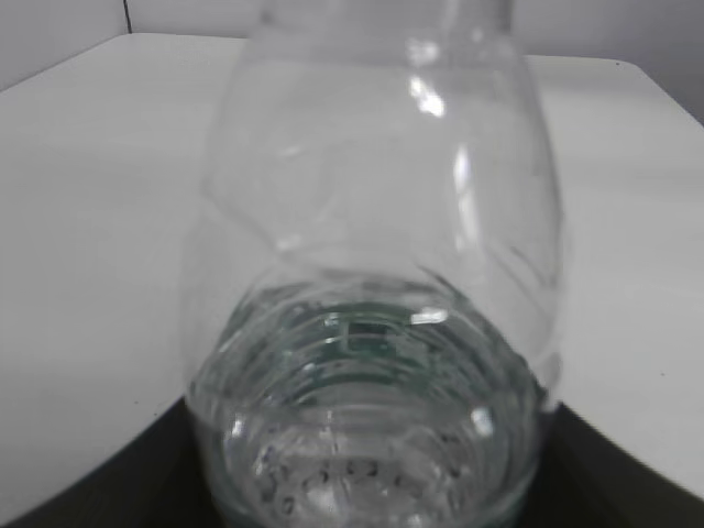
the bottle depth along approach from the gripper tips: 6 inches
